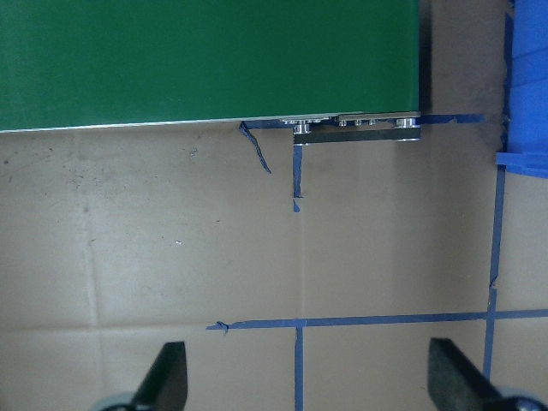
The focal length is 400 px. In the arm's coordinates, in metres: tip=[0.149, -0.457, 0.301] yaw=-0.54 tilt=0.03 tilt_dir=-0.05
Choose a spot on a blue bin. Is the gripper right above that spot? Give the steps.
Blue bin: pixel (526, 156)
Going straight down, the gripper lands at: (279, 229)
Error right in the image ~ 0.252 m
Error up in the image ~ 0.078 m
Image right, in the arm's axes = (cos(yaw), sin(yaw)) = (cos(-0.54), sin(-0.54)) = (0.858, -0.514)
Image up, in the arm's axes = (-sin(yaw), cos(yaw)) = (0.514, 0.858)
Move = error right * image right + error up * image up = 0.252 * (0.858, -0.514) + 0.078 * (0.514, 0.858) = (0.256, -0.063) m
Target = tip + move = (0.149, -0.457) + (0.256, -0.063) = (0.405, -0.520) m
Length of the move = sqrt(0.256**2 + (-0.063)**2) = 0.264 m
Lined up (within 0.02 m)? 0.264 >= 0.02, so no
